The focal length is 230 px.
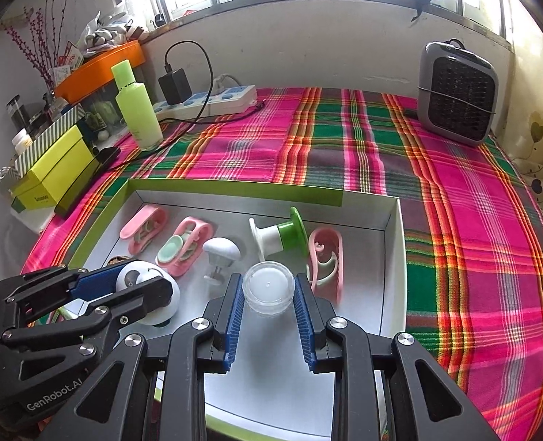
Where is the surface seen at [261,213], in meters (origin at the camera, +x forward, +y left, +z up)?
(0.177, 0.008, 0.005)

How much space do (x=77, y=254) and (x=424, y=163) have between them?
35.4 cm

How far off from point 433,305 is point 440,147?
21.0 cm

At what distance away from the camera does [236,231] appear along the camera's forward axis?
0.573 feet

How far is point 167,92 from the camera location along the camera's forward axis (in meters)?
0.349

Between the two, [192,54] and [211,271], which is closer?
[211,271]

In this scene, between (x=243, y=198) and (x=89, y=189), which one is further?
(x=89, y=189)

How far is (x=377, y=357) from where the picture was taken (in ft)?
0.205

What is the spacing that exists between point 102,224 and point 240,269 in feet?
0.468

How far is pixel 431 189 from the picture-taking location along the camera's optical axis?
17.3 cm

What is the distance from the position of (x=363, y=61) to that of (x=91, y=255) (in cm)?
55.9

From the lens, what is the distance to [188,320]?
0.133m

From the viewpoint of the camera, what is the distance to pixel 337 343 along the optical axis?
71 mm

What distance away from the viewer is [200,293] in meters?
0.145

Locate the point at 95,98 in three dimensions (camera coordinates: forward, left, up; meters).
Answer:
(0.360, 0.425, 0.301)

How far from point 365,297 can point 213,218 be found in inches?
5.25

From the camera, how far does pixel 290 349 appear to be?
114 mm

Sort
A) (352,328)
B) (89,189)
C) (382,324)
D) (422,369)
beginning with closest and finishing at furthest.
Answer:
(422,369)
(352,328)
(382,324)
(89,189)

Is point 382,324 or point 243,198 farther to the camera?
point 243,198

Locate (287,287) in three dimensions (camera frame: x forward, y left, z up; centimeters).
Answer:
(11.1, -0.8, -3.4)

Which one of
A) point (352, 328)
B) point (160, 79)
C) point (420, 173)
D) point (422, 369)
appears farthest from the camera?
point (160, 79)

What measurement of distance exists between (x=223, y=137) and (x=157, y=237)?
16.1cm

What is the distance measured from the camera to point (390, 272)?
121 millimetres
